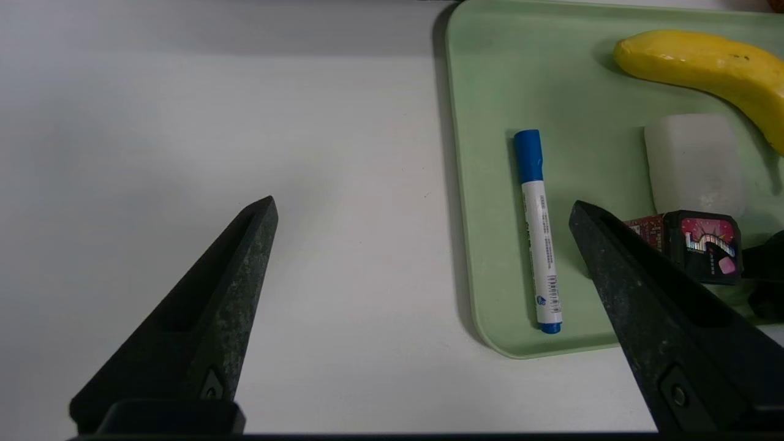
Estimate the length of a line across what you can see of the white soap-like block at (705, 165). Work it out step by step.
Physical size ≈ 6.8 cm
Edges: (649, 173), (739, 161)
Size in the image = √((739 − 649)² + (173 − 161)²) = 91 px
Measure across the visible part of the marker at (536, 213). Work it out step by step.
Physical size ≈ 14.3 cm
Edges: (525, 130), (552, 333)
Size in the image = √((552 − 525)² + (333 − 130)²) = 205 px
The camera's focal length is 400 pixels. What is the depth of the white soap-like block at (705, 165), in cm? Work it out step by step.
Depth = focal length × physical size ÷ size in the image = 400 × 6.8 ÷ 91 = 29.9 cm
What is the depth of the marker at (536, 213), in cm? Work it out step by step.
Depth = focal length × physical size ÷ size in the image = 400 × 14.3 ÷ 205 = 27.9 cm
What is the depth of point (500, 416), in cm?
26.9
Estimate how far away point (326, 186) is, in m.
0.271
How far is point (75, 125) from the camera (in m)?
0.249
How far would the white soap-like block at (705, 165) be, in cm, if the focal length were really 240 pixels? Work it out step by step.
Depth = focal length × physical size ÷ size in the image = 240 × 6.8 ÷ 91 = 17.9 cm
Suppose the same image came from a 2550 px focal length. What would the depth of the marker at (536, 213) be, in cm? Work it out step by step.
Depth = focal length × physical size ÷ size in the image = 2550 × 14.3 ÷ 205 = 177.9 cm
